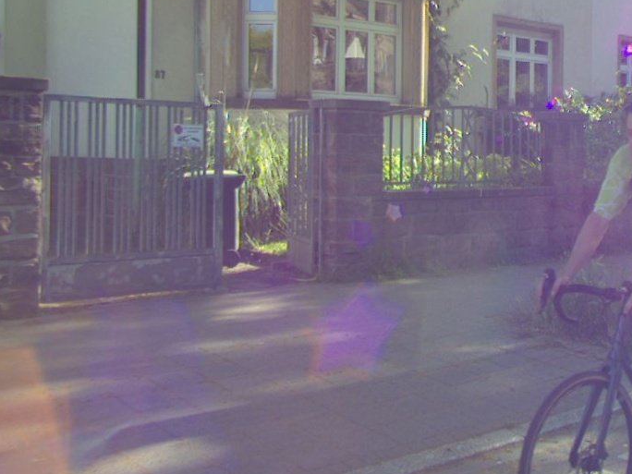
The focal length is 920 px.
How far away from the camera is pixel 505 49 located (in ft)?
58.0

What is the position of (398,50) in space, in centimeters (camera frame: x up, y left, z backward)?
(290, -134, -1463)

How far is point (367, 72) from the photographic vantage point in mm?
17932

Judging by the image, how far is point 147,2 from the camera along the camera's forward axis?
13.5 m

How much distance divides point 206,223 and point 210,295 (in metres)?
0.71

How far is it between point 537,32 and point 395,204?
32.7 ft

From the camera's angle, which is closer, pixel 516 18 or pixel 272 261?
pixel 272 261

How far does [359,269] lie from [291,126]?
75.3 inches

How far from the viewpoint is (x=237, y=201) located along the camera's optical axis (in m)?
12.3

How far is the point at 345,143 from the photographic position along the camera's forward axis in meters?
9.30

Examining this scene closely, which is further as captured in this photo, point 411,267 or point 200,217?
point 411,267

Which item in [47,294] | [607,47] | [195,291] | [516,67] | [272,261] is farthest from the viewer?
[516,67]

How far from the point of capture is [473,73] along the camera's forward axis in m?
17.0

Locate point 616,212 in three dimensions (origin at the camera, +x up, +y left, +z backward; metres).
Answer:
(0.10, -1.29, -3.81)

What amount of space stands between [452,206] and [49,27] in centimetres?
962

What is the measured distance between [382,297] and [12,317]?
9.77 feet

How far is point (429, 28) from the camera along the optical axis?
15.6 metres

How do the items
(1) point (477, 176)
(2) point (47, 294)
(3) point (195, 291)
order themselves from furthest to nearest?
(1) point (477, 176), (3) point (195, 291), (2) point (47, 294)

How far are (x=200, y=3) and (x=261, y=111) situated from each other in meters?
1.86

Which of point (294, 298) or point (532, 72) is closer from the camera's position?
point (294, 298)

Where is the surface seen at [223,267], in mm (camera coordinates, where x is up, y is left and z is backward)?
(-260, 835, -8847)

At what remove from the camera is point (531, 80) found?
18.2 metres

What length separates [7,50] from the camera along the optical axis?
16640mm
